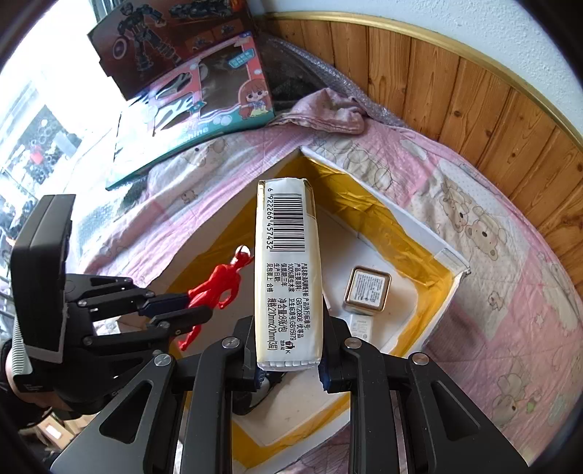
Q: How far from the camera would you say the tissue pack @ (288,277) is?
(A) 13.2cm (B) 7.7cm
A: (B) 7.7cm
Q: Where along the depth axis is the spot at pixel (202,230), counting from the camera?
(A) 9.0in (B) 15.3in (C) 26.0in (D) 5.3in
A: (A) 9.0in
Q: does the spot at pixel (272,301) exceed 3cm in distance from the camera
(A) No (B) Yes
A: (B) Yes
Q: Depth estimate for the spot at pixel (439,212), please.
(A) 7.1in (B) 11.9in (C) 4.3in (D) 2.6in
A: (B) 11.9in
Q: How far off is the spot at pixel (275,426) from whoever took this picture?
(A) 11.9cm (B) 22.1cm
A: (B) 22.1cm
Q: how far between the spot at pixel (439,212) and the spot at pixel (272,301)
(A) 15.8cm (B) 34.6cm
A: (B) 34.6cm
